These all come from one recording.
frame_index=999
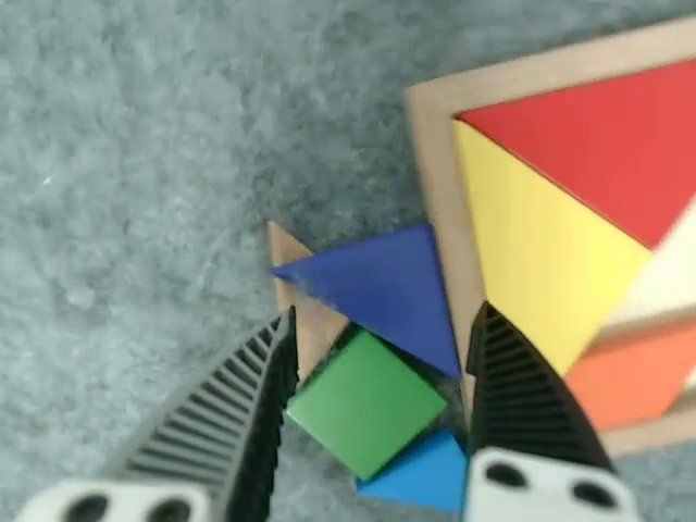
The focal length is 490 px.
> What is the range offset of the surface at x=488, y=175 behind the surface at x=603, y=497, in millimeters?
approximately 67 millimetres
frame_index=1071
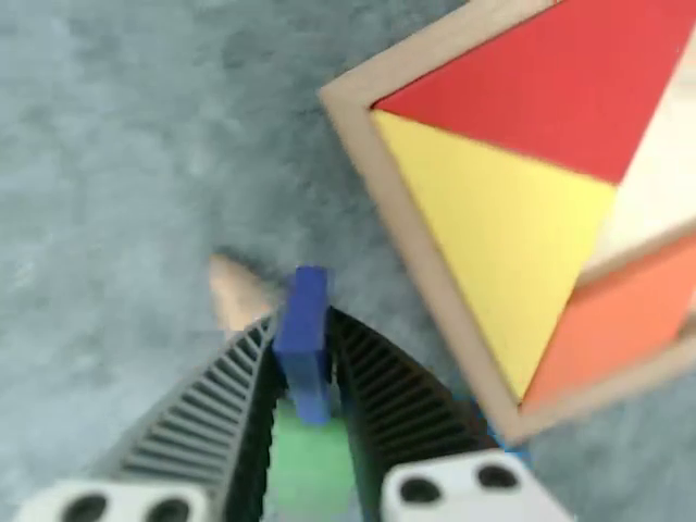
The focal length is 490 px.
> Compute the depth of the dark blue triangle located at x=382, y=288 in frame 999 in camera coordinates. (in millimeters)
approximately 140 millimetres
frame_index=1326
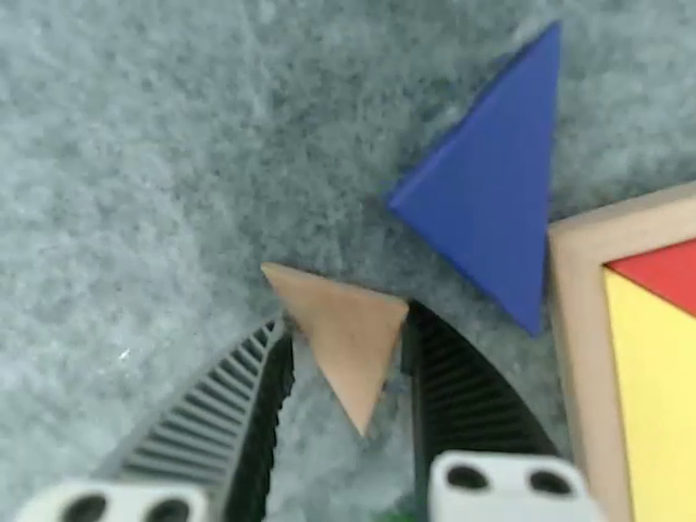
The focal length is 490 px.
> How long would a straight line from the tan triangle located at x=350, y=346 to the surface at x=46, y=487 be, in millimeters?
approximately 101 millimetres
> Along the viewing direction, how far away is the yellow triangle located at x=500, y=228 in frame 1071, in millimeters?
approximately 134 millimetres
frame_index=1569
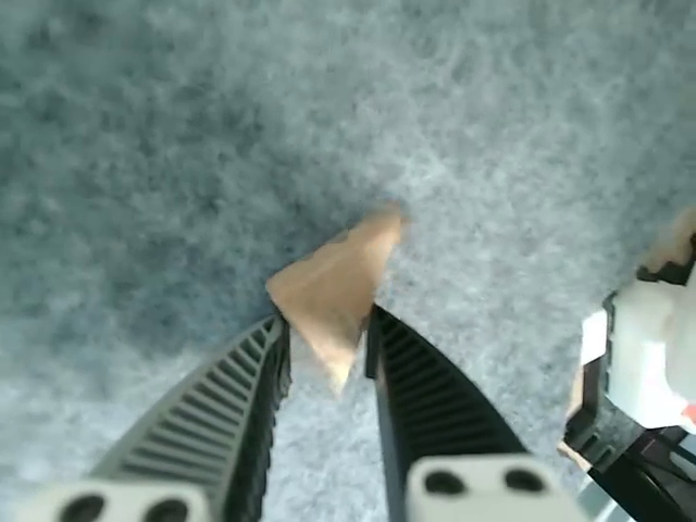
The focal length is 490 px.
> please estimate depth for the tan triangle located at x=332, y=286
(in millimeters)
approximately 118 millimetres
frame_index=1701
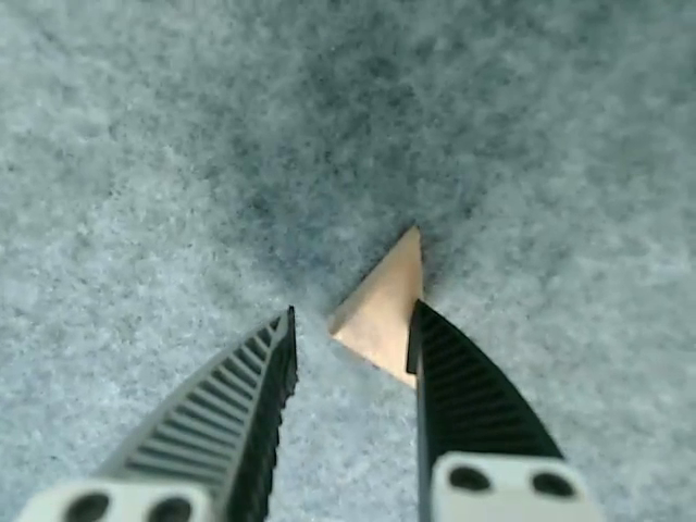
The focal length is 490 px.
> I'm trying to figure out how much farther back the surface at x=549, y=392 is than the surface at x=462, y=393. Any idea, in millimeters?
approximately 64 millimetres
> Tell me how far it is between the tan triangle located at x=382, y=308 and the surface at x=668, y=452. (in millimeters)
approximately 122 millimetres
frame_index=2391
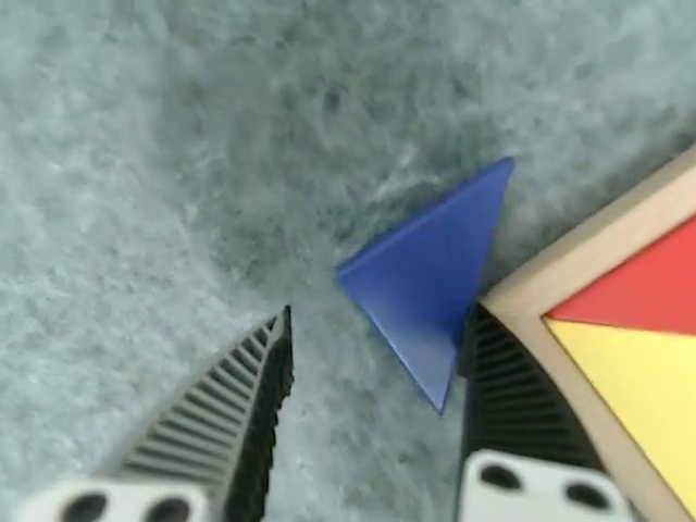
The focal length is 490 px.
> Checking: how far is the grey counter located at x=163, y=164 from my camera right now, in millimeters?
approximately 129 millimetres
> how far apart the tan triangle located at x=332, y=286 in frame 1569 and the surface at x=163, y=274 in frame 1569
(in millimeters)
approximately 38 millimetres
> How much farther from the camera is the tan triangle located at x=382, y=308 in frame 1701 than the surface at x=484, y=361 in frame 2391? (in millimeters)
30 millimetres
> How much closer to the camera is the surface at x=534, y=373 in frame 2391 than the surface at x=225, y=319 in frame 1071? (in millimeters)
45 millimetres
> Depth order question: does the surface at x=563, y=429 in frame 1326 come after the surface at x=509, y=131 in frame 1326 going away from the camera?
yep
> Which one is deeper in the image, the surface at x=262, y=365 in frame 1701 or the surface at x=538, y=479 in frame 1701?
the surface at x=262, y=365 in frame 1701
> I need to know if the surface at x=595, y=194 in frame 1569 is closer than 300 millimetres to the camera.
yep
